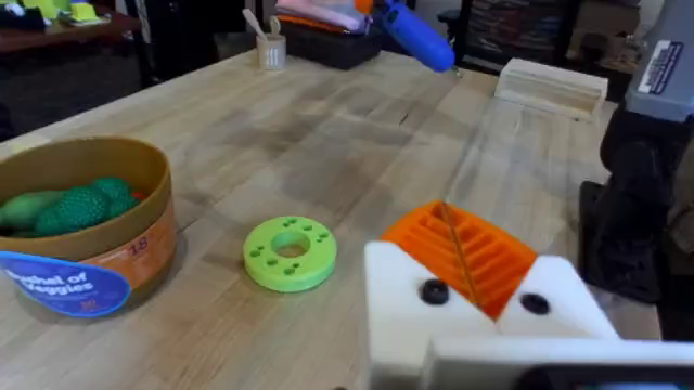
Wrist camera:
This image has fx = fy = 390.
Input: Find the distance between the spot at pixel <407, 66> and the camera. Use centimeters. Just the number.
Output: 91
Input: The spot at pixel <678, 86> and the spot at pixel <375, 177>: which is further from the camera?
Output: spot at pixel <375, 177>
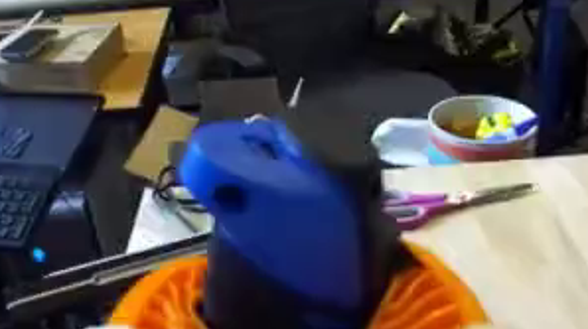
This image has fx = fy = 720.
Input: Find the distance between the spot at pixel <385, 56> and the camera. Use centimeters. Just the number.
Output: 216
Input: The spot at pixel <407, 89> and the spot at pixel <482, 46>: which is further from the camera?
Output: spot at pixel <482, 46>
